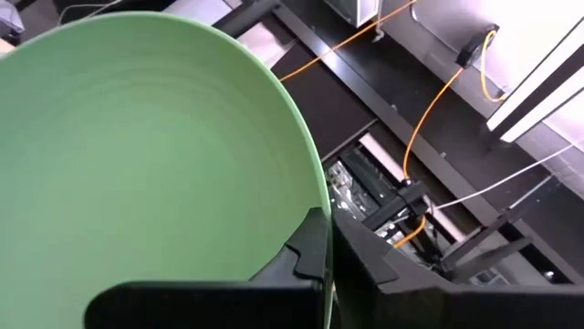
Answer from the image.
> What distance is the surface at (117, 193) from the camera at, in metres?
0.160 m.
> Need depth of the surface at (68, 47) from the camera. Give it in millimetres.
141 mm.
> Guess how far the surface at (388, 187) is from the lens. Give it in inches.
128.8 in.
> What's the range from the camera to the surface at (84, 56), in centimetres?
14.4 cm.
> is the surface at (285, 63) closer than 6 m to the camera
Yes.
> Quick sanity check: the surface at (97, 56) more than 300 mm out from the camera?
No.
